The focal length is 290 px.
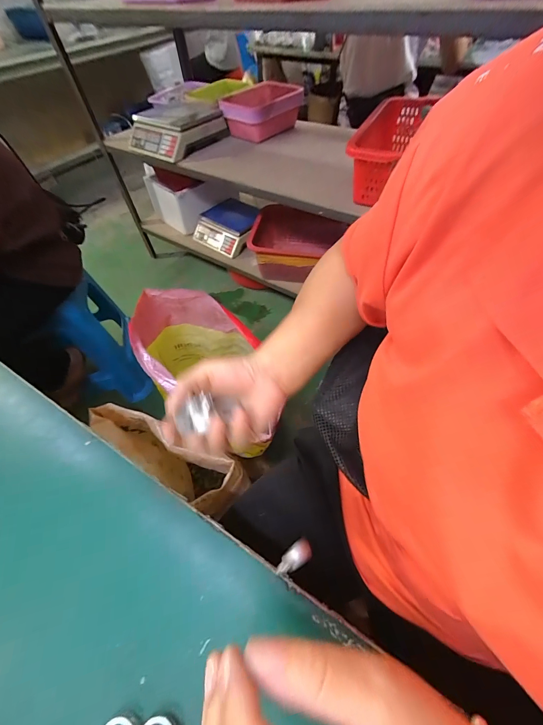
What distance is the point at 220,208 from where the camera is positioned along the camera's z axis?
4.678 feet

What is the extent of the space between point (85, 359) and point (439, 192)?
1.109m

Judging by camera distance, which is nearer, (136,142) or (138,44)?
(136,142)

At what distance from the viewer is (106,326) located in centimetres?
128.7

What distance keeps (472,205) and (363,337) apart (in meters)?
0.208

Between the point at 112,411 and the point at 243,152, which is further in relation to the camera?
the point at 243,152

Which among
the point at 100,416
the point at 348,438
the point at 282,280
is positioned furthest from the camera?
the point at 282,280

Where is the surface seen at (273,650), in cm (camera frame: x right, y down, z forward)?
(0.1, 12.3, 12.4)

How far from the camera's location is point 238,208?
1417mm

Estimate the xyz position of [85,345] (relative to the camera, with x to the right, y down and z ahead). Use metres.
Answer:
(-0.625, -0.056, 0.973)

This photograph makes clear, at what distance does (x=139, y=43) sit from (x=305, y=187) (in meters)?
1.453

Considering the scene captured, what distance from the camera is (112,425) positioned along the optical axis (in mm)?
639

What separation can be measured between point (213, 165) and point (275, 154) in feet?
0.749

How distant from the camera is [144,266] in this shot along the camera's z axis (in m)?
1.730

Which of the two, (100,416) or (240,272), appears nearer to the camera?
(100,416)

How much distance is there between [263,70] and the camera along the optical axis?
1.516 metres

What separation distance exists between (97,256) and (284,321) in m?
1.806

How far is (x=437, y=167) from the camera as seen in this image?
6.29 inches

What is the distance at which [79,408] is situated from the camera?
0.992 meters

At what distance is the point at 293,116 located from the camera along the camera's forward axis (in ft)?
3.614

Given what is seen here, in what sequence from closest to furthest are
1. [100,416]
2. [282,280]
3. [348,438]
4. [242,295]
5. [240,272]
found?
1. [348,438]
2. [100,416]
3. [282,280]
4. [240,272]
5. [242,295]

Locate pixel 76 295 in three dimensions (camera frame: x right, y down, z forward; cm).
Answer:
(-59.4, -20.4, 88.1)

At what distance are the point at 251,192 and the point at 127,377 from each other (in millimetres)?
806
